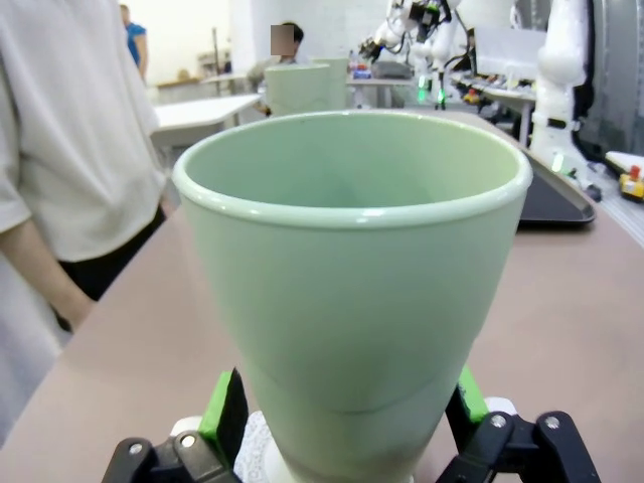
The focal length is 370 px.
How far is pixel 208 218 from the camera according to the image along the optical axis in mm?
59

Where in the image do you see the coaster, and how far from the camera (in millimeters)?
(258,447), 176 millimeters

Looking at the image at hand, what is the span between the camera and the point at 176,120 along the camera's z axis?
113.6 centimetres

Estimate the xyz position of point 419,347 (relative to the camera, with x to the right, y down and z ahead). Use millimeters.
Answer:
(19, 19, 67)

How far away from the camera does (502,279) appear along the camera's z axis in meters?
0.297

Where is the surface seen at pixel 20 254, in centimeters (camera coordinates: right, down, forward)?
(-41.2, 1.0, 37.8)

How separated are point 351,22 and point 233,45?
173.2 centimetres

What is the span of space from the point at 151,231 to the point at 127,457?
2.010 feet

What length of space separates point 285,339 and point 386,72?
7.698ft

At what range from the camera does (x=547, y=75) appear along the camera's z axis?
0.730 meters

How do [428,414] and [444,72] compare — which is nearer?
[428,414]

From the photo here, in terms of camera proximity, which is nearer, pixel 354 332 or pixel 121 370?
pixel 354 332

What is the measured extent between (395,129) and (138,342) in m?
0.238

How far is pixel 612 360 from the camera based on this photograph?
0.199 meters

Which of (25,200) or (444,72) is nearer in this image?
(25,200)

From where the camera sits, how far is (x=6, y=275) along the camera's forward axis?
89.8cm

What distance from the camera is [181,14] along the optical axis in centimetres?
359.6

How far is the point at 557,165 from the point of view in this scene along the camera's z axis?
31.41 inches
